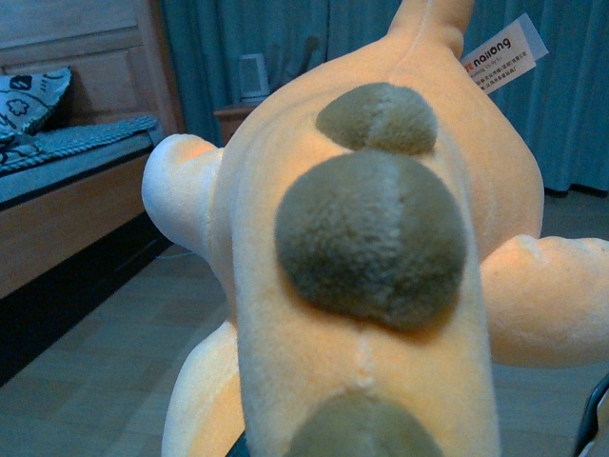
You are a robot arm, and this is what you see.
Depth reading at pixel (536,174)?
The depth is 5.1 inches.
How big is the depth gap between pixel (519,249) and the orange-yellow plush toy near (362,238)?
Depth difference is 2.4 inches.
Less than 1.8 inches between the lens and pixel (393,127)? (yes/no)
No
Distance from pixel (536,174) to the orange-yellow plush toy near (362,238)?
They're about 4.3 inches apart.
